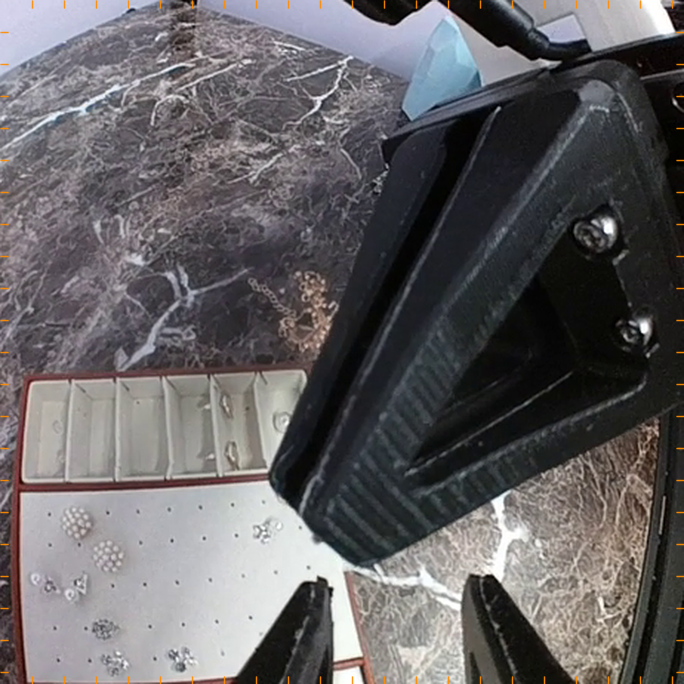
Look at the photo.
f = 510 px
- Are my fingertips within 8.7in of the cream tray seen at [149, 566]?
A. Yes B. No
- A
